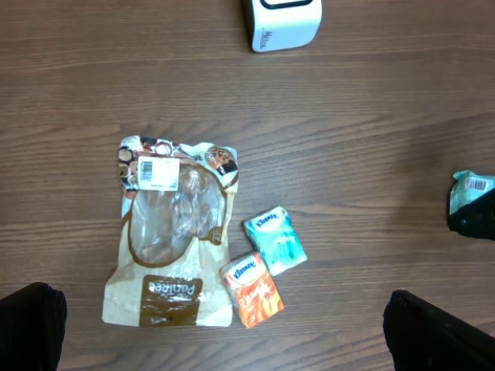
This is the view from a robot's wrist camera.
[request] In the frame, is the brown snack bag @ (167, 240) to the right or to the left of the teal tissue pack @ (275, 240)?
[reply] Left
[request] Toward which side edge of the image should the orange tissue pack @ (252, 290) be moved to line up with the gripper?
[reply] Left
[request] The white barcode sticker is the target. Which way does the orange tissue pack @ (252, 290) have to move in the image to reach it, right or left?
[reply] Left
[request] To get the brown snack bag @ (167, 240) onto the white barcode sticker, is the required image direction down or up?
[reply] Up
